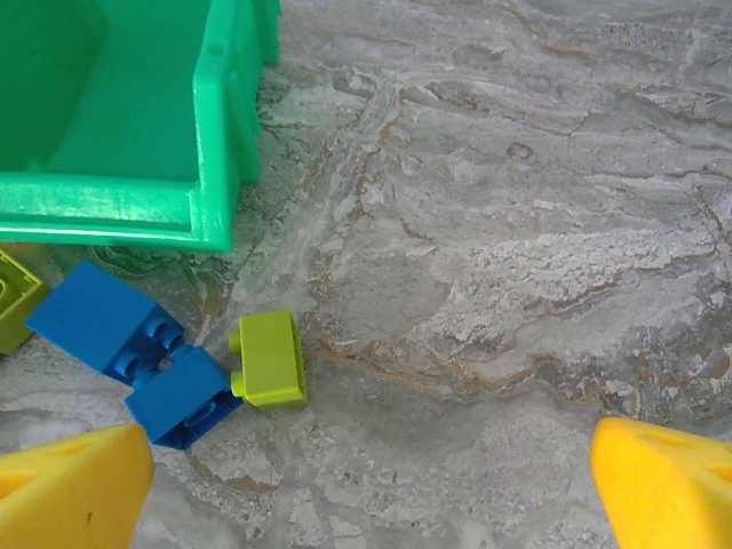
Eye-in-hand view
Reaching the ribbed teal bin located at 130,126 means the fingers travel 13.1 centimeters left, 4.2 centimeters up and 18.7 centimeters forward.
The gap from the gripper tips to the blue brick located at 178,403 is around 9.2 centimeters.
Along the gripper's pointing direction, the small lime green cube brick located at 270,378 lies ahead of the fingertips by 5.9 centimeters.
